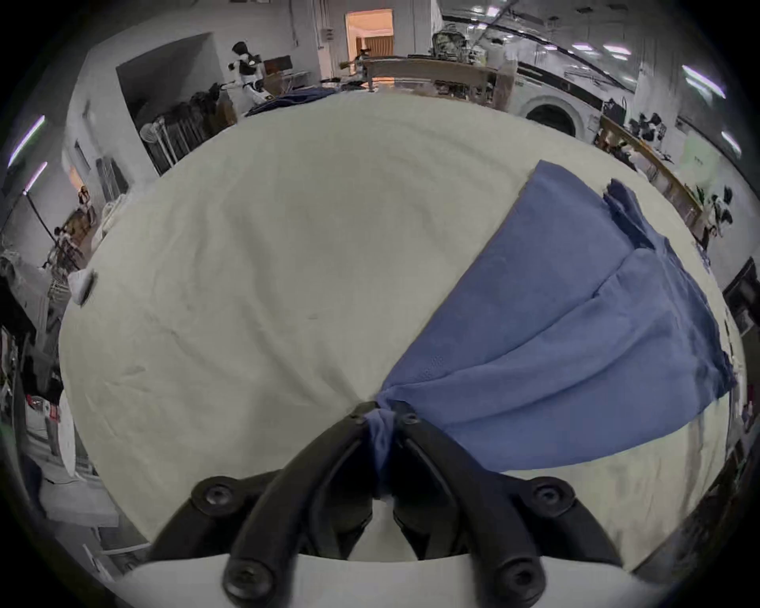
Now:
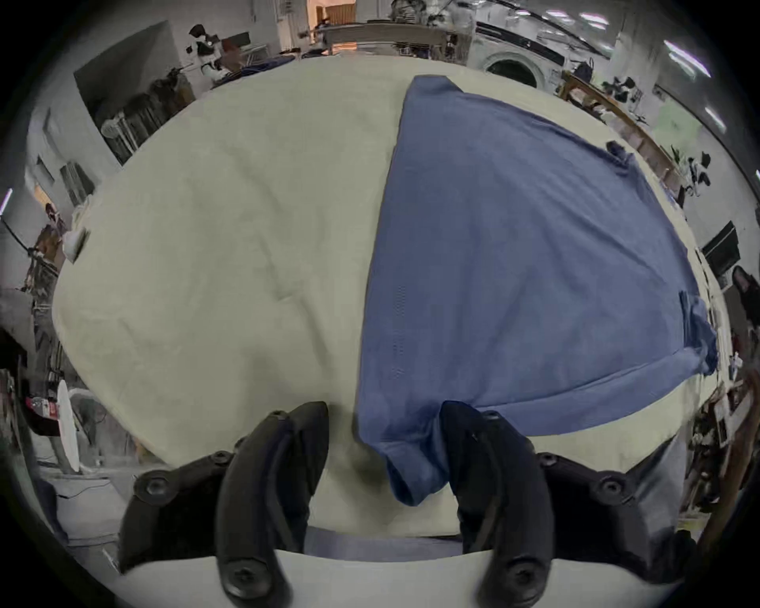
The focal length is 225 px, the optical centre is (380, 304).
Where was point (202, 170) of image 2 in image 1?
[212, 267]
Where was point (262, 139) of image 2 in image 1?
[291, 232]
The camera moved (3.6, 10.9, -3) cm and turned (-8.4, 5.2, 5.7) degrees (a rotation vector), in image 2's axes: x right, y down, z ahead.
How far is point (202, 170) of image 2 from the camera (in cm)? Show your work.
Same point in image 1: (212, 267)
Lens distortion: too large to triangulate
Estimated depth ≈ 16.8 cm
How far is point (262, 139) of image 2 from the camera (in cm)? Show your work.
Same point in image 1: (291, 232)
Lens distortion: too large to triangulate
Estimated depth ≈ 18.5 cm
